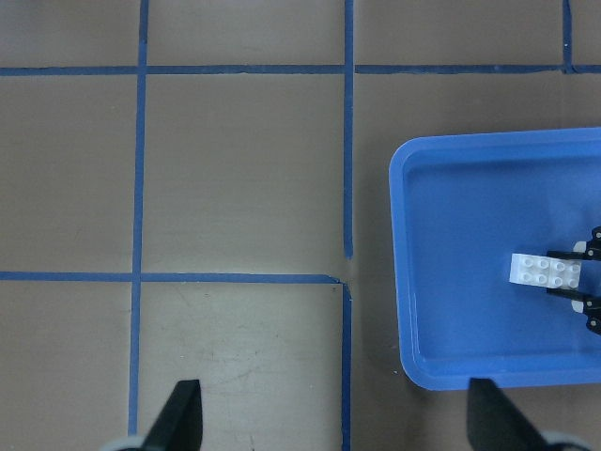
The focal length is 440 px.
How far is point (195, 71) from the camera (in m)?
0.508
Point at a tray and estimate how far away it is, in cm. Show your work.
Position in the image: (451, 236)
Edge pixels: (493, 133), (507, 387)
Apparent size = √((507 − 493)² + (387 − 133)²) = 254 px
Actual size ≈ 26.5 cm
Depth = focal length × actual size / apparent size = 440 × 26.5 / 254 = 45.9 cm
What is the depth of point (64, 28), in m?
0.516
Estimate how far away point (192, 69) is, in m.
0.508
